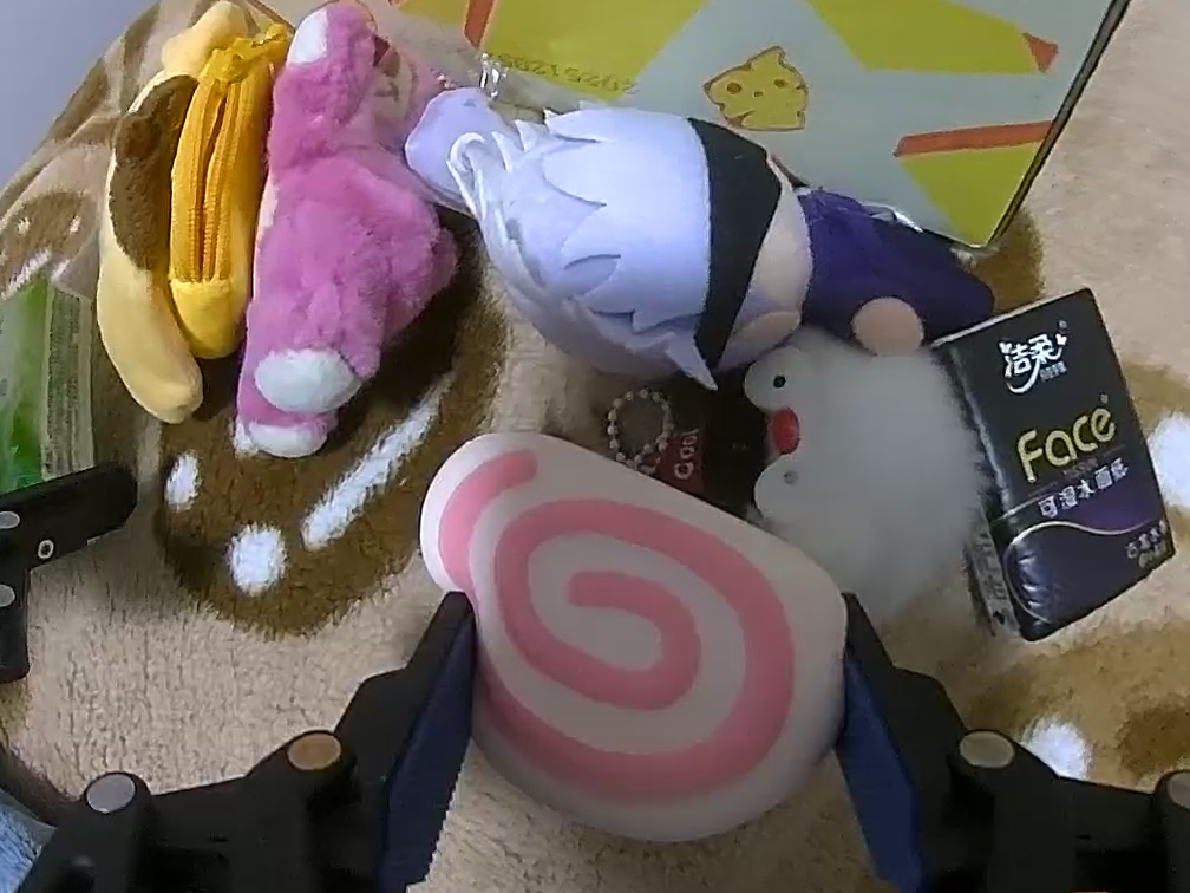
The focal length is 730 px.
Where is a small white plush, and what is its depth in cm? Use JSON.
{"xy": [874, 478], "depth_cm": 12.0}
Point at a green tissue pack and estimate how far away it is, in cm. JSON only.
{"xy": [34, 340], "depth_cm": 14.7}
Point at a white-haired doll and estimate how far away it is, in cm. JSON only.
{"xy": [651, 239], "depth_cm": 12.3}
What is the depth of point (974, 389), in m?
0.130
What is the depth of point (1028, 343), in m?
0.132
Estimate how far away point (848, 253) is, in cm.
14.0
